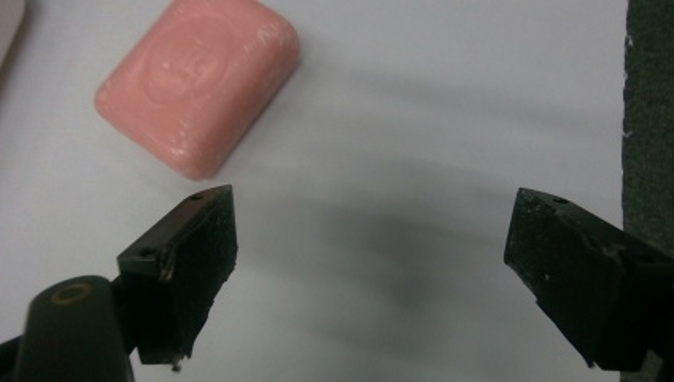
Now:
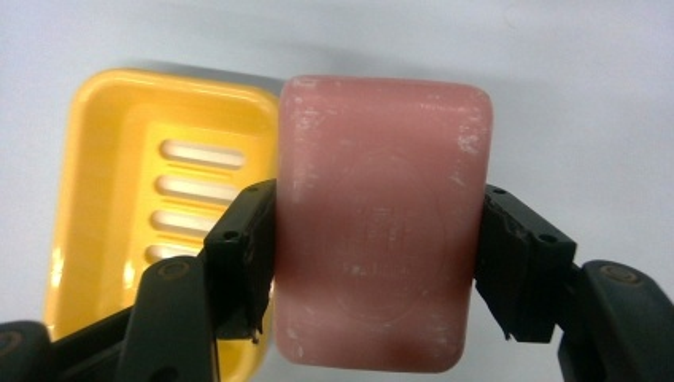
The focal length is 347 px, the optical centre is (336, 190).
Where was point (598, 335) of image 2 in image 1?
on the gripper
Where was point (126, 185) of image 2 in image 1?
out of view
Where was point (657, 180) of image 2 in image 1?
[390, 69]
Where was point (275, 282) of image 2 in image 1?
on the gripper
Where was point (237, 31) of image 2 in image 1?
out of view
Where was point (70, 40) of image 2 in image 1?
out of view
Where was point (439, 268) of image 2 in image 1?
moved
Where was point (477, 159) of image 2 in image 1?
moved
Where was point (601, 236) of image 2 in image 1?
[333, 121]
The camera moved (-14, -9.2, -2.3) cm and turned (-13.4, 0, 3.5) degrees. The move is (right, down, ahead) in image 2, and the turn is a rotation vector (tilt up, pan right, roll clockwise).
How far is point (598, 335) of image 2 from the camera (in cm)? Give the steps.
Same point in image 1: it moves with the camera, so can't triangulate
Estimated depth ≈ 5.3 cm
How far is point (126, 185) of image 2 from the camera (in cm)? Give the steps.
Same point in image 1: out of view, so can't triangulate
Estimated depth ≈ 16.2 cm
